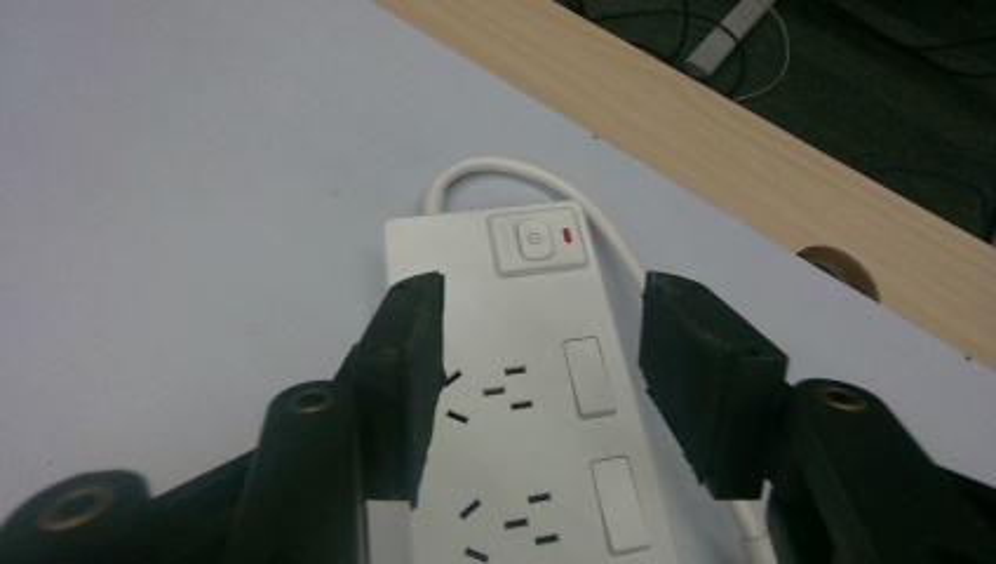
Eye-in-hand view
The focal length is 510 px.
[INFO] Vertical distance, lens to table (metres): 0.206
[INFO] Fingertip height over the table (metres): 0.102
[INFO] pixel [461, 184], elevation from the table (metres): 0.000
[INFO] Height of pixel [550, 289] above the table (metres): 0.025
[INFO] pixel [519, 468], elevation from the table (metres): 0.025
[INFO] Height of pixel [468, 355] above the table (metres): 0.025
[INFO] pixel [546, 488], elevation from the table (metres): 0.025
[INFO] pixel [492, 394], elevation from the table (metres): 0.025
